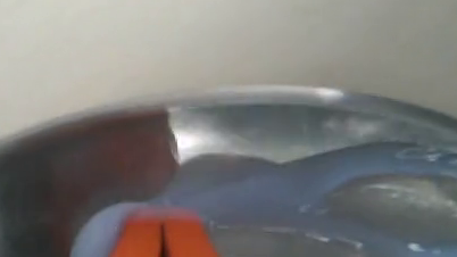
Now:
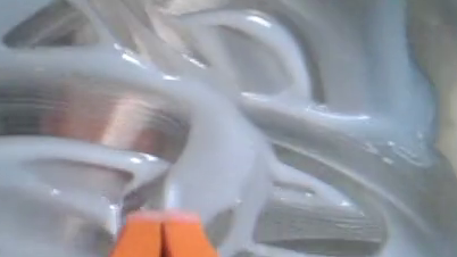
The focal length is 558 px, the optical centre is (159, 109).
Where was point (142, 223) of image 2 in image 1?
moved
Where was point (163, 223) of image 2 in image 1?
moved
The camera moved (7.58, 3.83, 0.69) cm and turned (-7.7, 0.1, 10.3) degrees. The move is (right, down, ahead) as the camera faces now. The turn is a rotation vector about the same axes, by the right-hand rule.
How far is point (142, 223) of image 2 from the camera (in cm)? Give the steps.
Same point in image 1: it moved, so can't triangulate
Depth by eye ≈ 11.1 cm
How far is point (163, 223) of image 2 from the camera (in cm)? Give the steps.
Same point in image 1: it moved, so can't triangulate
Depth by eye ≈ 11.1 cm
